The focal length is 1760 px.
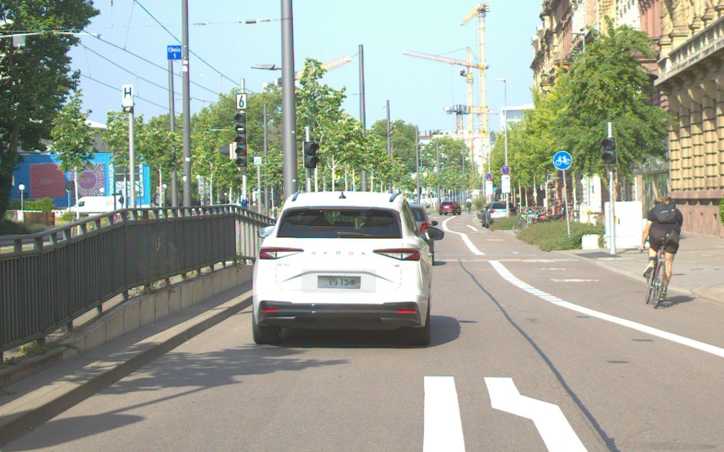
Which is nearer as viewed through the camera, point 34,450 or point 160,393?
point 34,450

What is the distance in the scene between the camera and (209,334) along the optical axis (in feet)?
63.4

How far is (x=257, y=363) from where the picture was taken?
53.4 ft

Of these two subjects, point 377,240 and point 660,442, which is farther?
point 377,240

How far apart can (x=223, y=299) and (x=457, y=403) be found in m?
10.9

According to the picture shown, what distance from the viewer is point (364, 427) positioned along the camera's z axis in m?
11.7

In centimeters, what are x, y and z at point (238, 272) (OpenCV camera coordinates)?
(-182, 68, 2585)

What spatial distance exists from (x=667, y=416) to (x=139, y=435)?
3805 mm

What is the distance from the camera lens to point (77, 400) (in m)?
12.4

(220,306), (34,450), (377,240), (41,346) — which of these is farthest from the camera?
(220,306)

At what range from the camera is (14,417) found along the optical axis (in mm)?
11163

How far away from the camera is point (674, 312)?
78.6 feet

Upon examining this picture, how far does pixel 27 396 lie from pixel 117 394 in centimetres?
125

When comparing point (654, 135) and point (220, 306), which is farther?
point (654, 135)

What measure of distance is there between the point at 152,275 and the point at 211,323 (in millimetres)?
841

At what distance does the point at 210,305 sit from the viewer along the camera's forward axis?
74.0 feet

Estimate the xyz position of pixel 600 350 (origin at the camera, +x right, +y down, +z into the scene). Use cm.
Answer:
(243, 127, 1784)

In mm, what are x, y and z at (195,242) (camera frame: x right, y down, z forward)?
(-2155, 219, 22798)

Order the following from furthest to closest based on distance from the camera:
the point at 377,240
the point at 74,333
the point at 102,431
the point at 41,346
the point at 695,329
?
the point at 695,329 → the point at 377,240 → the point at 74,333 → the point at 41,346 → the point at 102,431

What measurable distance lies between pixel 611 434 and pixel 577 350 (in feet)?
21.6

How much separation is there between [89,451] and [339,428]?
187 cm

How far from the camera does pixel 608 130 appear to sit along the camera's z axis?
55394 millimetres

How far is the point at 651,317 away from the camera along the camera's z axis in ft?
74.8
